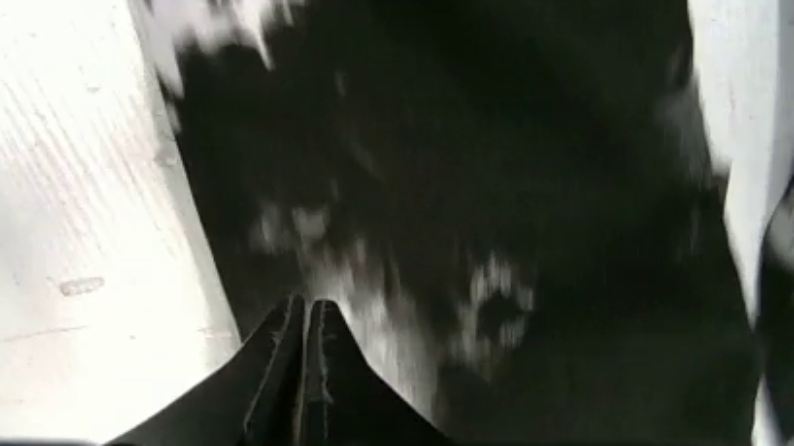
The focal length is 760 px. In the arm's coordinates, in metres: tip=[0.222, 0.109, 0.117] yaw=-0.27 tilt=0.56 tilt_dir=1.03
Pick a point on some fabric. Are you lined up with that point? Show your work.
Fabric: pixel (494, 49)
Going straight down, the gripper lands at: (266, 177)
Offset right in the image ≈ 0.073 m
Offset up in the image ≈ 0.040 m
Image right, in the arm's axes = (cos(yaw), sin(yaw)) = (cos(-0.27), sin(-0.27)) = (0.964, -0.267)
Image up, in the arm's axes = (-sin(yaw), cos(yaw)) = (0.267, 0.964)
Move = offset right × image right + offset up × image up = 0.073 × (0.964, -0.267) + 0.040 × (0.267, 0.964) = (0.081, 0.019) m
New position = tip + move = (0.222, 0.109) + (0.081, 0.019) = (0.303, 0.128) m
Length of the move = √(0.081² + 0.019²) = 0.083 m
Lined up (within 0.02 m)? 0.083 ≥ 0.02, so no
